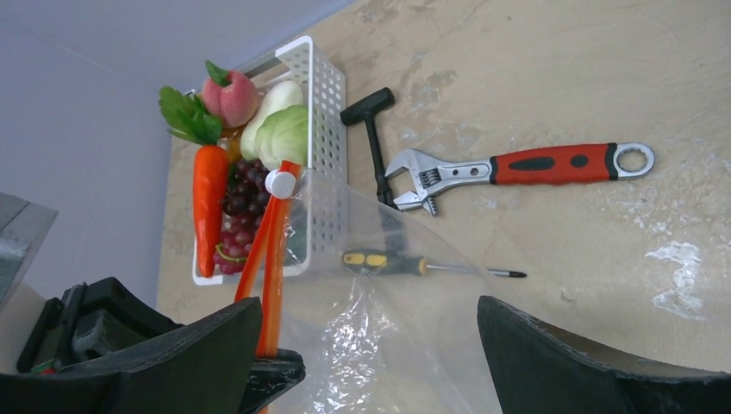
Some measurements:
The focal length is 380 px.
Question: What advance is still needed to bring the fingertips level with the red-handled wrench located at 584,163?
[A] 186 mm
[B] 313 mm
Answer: A

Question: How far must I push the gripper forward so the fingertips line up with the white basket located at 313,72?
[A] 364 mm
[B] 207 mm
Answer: A

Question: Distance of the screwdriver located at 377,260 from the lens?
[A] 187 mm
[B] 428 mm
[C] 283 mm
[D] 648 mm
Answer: B

